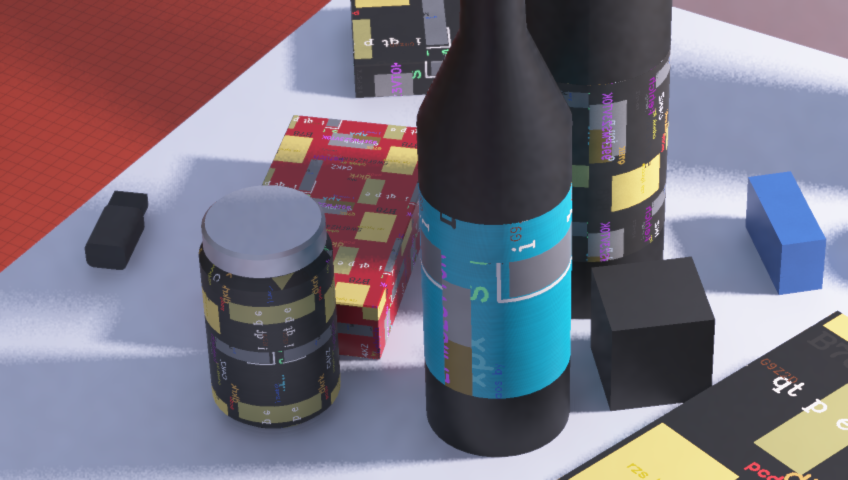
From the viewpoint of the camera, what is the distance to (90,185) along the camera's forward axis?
2.753 meters

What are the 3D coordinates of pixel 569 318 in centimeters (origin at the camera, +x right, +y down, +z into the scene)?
(7.4, 4.0, 134.2)

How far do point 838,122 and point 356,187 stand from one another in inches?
12.21

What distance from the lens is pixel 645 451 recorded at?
1.310 metres

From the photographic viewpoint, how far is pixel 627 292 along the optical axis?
1379 mm

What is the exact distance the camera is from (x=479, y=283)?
129.3 centimetres

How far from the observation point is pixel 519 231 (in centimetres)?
127.4

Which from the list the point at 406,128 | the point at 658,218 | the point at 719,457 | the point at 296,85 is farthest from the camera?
the point at 296,85

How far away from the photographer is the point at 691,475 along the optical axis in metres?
1.295

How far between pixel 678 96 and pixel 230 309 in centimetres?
40.4

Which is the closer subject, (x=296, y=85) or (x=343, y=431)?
(x=343, y=431)

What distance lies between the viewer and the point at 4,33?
2.994 m

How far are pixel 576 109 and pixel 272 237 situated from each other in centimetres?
17.4

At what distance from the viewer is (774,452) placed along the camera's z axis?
130.7 centimetres

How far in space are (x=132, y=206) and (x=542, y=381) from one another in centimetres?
30.4

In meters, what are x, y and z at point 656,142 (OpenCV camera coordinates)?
(0.124, -0.052, 1.400)

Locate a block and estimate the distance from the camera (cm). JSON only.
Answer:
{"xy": [651, 332], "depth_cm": 135.8}

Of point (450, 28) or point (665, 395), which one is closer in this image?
point (665, 395)
